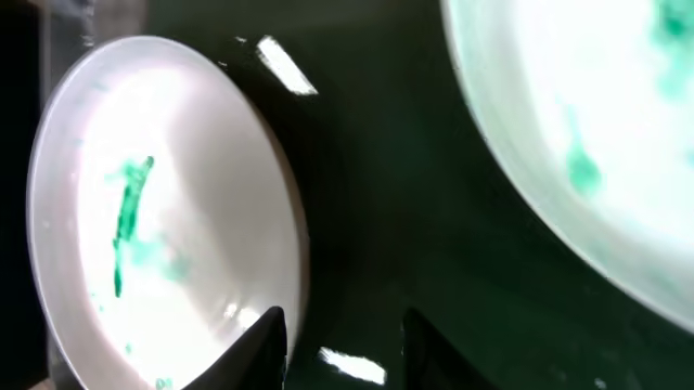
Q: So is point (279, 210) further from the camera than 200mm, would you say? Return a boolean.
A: false
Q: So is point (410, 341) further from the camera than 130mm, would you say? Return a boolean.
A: false
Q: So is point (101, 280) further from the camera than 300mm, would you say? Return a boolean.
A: false
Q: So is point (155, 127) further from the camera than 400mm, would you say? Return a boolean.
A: false
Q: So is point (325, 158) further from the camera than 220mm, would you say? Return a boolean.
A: false
